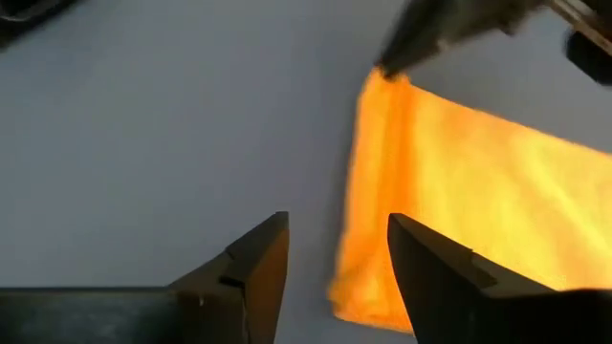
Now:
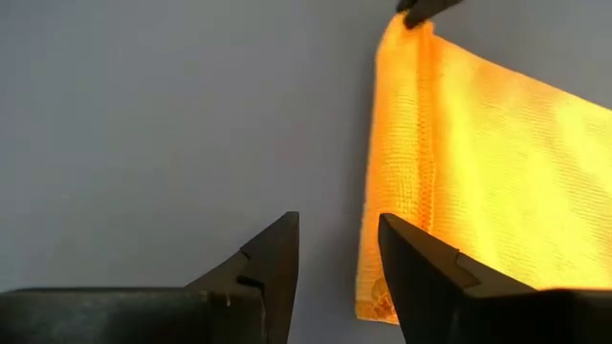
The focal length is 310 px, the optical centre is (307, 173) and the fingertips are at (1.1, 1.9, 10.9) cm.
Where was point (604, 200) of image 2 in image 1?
[559, 216]
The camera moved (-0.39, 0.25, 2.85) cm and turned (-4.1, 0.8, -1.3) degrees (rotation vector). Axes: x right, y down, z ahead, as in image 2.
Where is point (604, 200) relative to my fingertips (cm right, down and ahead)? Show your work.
Match in image 1: (559, 216)
Lens distortion: small
With the camera's turn undone = (559, 216) rotated by (4.1, -0.8, 1.3) degrees = (549, 199)
Shift in x = 549 - 604 = -55 px
Pixels from centre = 549 - 307 = 242 px
Depth = (focal length * move right - pixels from centre * move ahead) / shift = (310 * (-0.39) - 242 * 2.85) / (-55) = (-120.9 - 689.7) / (-55) = -810.6 / (-55) = 14.7 cm
Right of the camera ≈ 14.3 cm
Down from the camera ≈ 1.3 cm
Offset = (right, down, depth) - fingertips = (14.3, 1.3, 14.7) - (1.1, 1.9, 10.9) = (13.2, -0.6, 3.8) cm
Is that point where the fingertips would close? no
